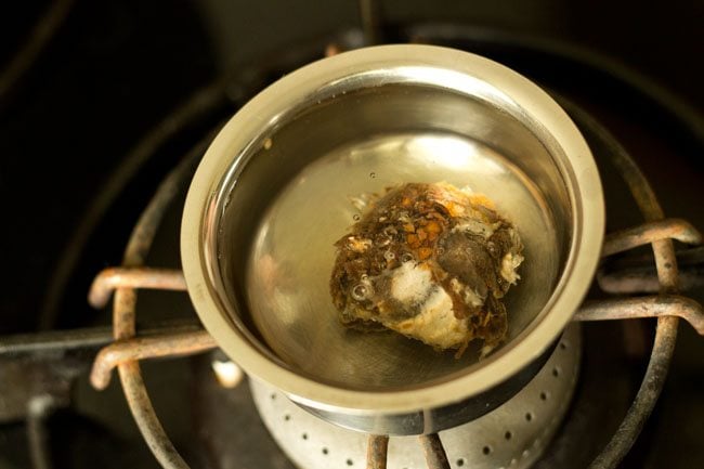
1. How far is the spot at (208, 244) from where the picture was taken (centimeters)?
The range from the camera to the spot at (208, 244) is 34.4 cm.
2. Along the viewing direction, how far away is the steel bowl at pixel (327, 189) (centimeters)?
The steel bowl at pixel (327, 189) is at a depth of 39.5 cm.
3. So is the spot at (517, 182) further from the camera than 30 cm, would you say?
Yes
4. Camera-to-spot at (453, 68) range (centimeters)?
Along the camera's viewing axis, the spot at (453, 68) is 36.4 cm out.
5. How far does the spot at (517, 182) sit from the steel bowl at pixel (327, 189) (centimeters)?
distance from the steel bowl at pixel (327, 189) to the spot at (517, 182) is roughly 6.4 cm
6. What's the depth to the spot at (307, 312) (centimeters)?
The z-distance from the camera to the spot at (307, 312) is 37.1 cm.
7. Between the spot at (453, 68) and the spot at (208, 244), what's the distance (centimeters)?
The spot at (453, 68) and the spot at (208, 244) sit about 9.5 cm from each other.
